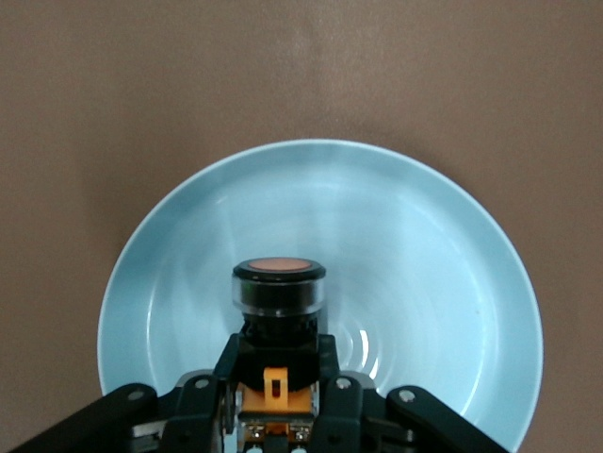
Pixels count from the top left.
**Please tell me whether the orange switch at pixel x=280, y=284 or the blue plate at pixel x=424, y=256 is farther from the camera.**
Of the orange switch at pixel x=280, y=284 and the blue plate at pixel x=424, y=256, the one sitting further away is the blue plate.

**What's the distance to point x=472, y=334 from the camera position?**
From the viewpoint of this photo, point x=472, y=334 is 164 millimeters away.

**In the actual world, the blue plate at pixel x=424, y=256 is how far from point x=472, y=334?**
In the real scene, the blue plate at pixel x=424, y=256 and point x=472, y=334 are separated by 43 millimeters, point to point.

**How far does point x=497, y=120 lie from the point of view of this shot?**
Point x=497, y=120 lies at roughly 157 millimeters from the camera.

